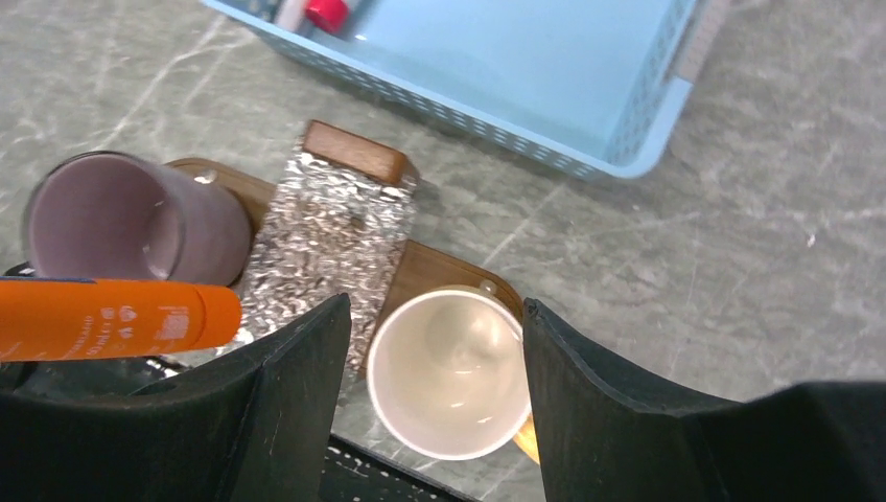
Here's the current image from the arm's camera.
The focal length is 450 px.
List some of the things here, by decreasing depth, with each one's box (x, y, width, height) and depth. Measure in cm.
blue plastic basket: [204, 0, 525, 179], 33.6 cm
brown wooden tray: [168, 158, 370, 304], 31.8 cm
purple cup: [25, 152, 226, 134], 27.3 cm
wooden block: [303, 120, 115, 65], 25.1 cm
orange marker: [0, 277, 241, 85], 13.5 cm

